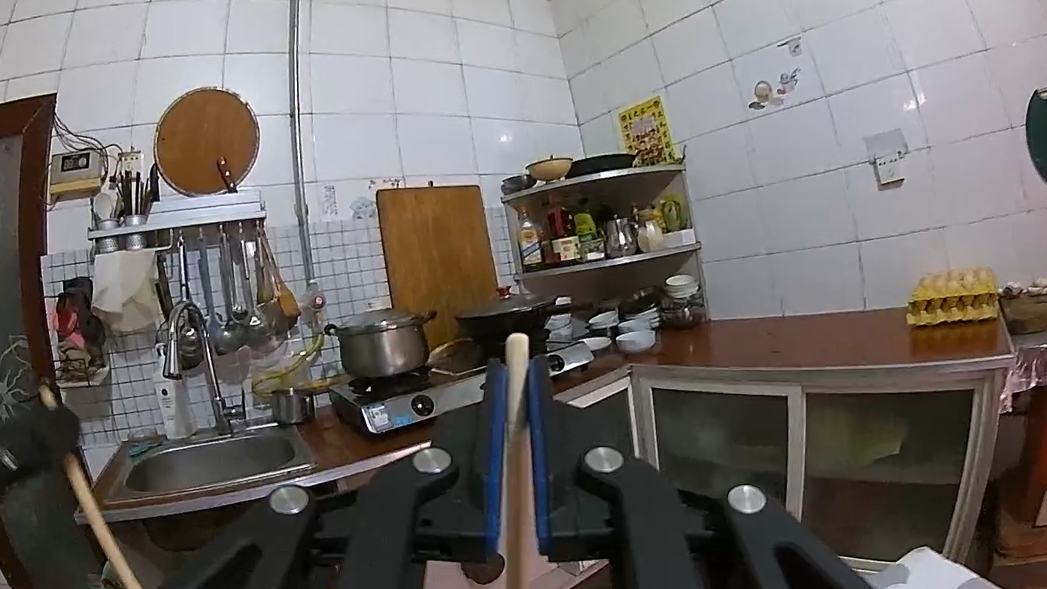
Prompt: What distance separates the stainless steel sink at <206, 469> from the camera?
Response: 81.2 centimetres

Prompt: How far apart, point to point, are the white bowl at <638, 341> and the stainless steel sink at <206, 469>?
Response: 131.3 centimetres

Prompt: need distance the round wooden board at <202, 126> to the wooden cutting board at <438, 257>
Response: 96.4 centimetres

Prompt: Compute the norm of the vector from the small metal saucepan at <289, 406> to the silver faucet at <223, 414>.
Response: 20.6 centimetres

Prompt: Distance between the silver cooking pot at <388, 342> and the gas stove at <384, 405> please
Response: 19.0 centimetres

